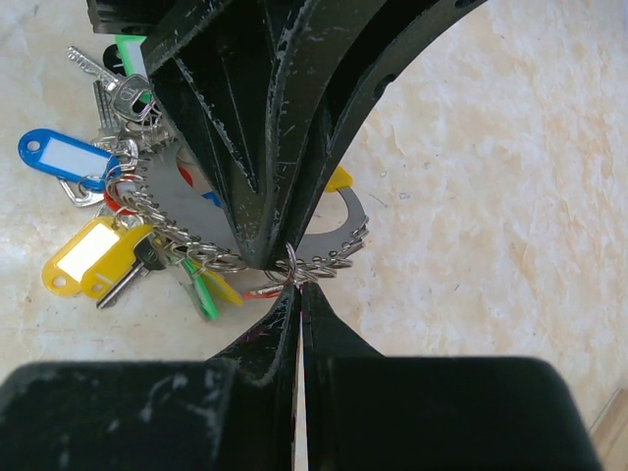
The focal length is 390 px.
- Please tell me whether the spot at x=329, y=60 or the spot at x=450, y=59 is farther from the camera.
- the spot at x=450, y=59
- Please tell me whether the spot at x=274, y=22 or the spot at x=82, y=108 is farther from the camera.
- the spot at x=82, y=108
- Please tell me whether the spot at x=66, y=85 or the spot at x=175, y=32 is farther from the camera.
- the spot at x=66, y=85
- How far back from the lens is the spot at x=90, y=200?
- 21cm
- Between the spot at x=274, y=22 and the spot at x=175, y=32, what's the distance?
- 4cm
